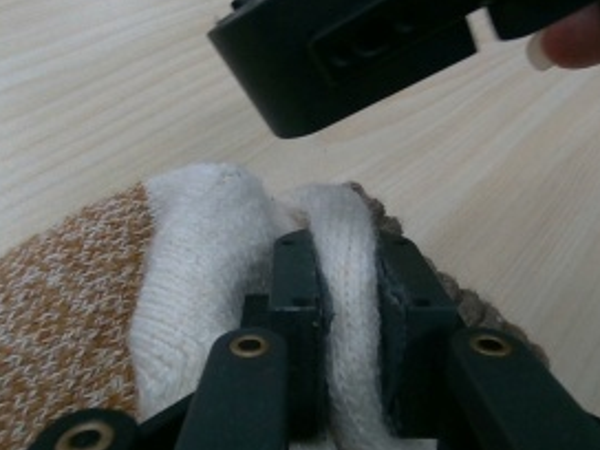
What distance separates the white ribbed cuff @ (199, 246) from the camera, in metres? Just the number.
0.105
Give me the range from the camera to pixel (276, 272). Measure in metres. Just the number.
0.089
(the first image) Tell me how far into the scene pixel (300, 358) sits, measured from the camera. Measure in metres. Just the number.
0.078
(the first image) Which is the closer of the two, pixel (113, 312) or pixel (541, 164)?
pixel (113, 312)
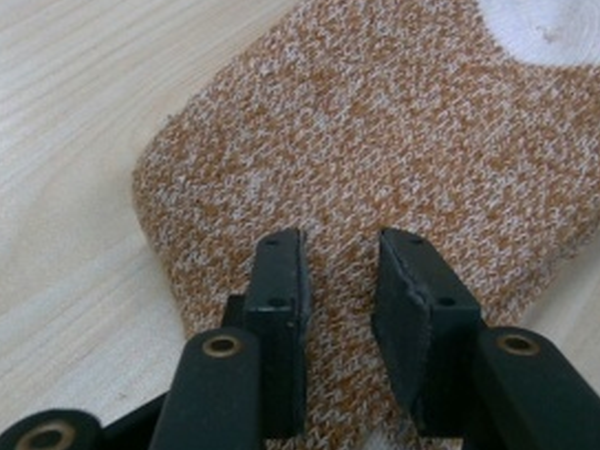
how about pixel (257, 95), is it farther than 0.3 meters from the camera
Nope.
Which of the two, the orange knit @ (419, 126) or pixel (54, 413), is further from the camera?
orange knit @ (419, 126)
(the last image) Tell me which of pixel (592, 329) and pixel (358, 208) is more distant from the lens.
pixel (592, 329)
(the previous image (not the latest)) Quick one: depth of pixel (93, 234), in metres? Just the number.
0.104
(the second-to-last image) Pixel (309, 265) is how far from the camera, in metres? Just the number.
0.091
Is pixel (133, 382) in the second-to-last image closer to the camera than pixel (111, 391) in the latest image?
Yep.
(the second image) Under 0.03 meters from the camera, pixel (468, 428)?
Nope.
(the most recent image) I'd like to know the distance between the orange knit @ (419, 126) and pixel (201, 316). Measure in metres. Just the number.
0.070
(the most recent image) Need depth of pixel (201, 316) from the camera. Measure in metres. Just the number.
0.105
